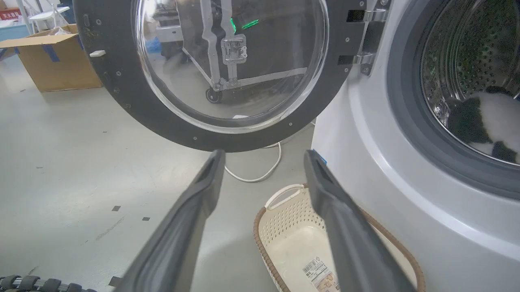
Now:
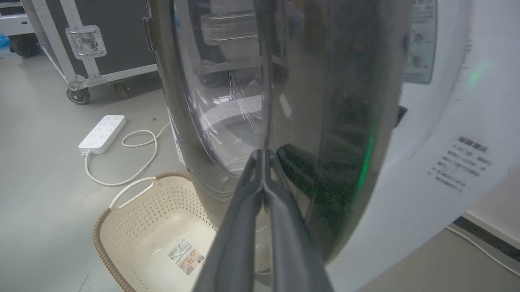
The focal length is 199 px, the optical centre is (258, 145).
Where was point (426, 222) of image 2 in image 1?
out of view
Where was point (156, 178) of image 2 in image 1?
[303, 186]
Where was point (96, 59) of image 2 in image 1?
[237, 65]
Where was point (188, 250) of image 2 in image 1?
[323, 271]
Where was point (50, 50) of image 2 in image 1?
[202, 55]
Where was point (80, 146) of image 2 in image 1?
hidden
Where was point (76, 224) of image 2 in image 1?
[216, 210]
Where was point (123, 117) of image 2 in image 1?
hidden
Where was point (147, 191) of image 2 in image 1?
[293, 197]
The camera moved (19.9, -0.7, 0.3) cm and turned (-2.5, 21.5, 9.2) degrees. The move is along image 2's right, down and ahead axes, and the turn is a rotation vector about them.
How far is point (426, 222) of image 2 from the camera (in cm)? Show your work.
Match in image 1: out of view, so can't triangulate
Depth ~ 19.4 cm
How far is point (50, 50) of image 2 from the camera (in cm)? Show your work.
Match in image 1: (202, 55)
Lens distortion: too large to triangulate
Depth ~ 76.0 cm
